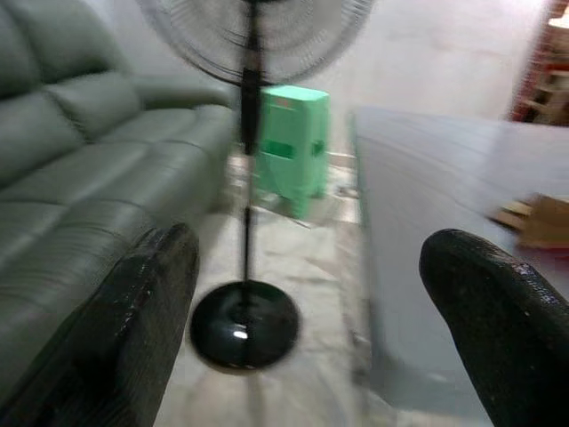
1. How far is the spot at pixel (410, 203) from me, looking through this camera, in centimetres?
Around 43.6 centimetres.
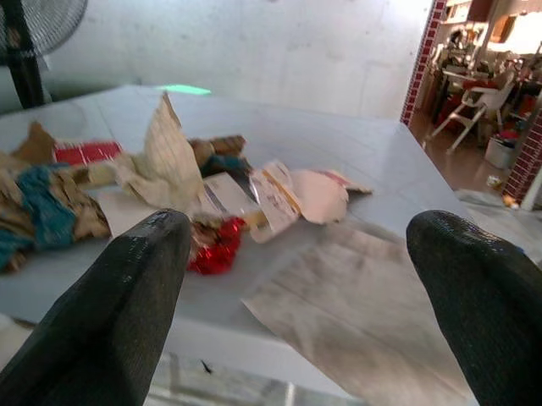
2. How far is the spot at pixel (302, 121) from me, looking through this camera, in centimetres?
Around 82.9 centimetres.
